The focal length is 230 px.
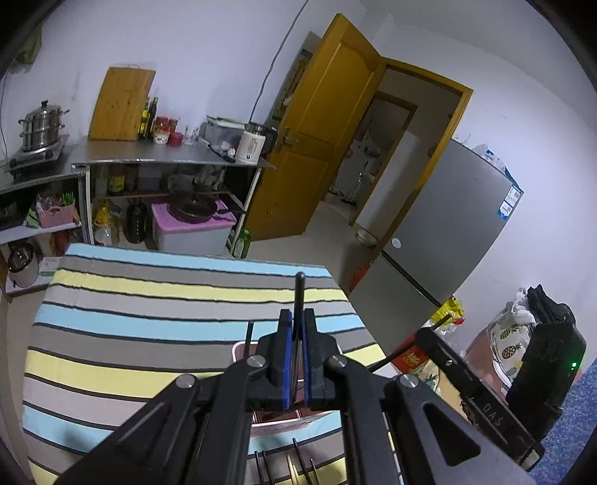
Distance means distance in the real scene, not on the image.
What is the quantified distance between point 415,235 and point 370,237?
6.160 ft

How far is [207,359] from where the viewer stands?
0.34m

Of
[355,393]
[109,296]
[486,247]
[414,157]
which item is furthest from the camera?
[414,157]

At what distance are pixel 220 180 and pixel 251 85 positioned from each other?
2.434 ft

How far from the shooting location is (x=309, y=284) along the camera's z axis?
624mm

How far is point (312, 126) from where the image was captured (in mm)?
1481

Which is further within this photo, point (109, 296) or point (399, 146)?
point (399, 146)

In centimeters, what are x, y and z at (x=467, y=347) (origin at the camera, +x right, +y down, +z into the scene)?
(137.3, 72.9, 133.6)

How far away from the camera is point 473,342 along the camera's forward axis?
1309 mm

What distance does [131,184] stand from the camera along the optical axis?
1.08m

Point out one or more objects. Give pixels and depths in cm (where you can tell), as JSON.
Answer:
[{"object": "pink holder", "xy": [238, 349]}, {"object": "striped cloth", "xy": [130, 317], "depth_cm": 31.9}, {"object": "black chopstick", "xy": [298, 294]}]

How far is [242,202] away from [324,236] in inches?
50.69

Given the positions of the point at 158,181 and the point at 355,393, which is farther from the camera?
the point at 158,181

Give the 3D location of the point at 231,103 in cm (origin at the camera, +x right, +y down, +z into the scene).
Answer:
(-43.9, -105.9, 129.2)

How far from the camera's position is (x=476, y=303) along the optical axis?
4.224 ft

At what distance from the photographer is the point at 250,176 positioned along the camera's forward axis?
148.7 cm

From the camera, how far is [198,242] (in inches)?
53.05

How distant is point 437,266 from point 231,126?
4.653ft
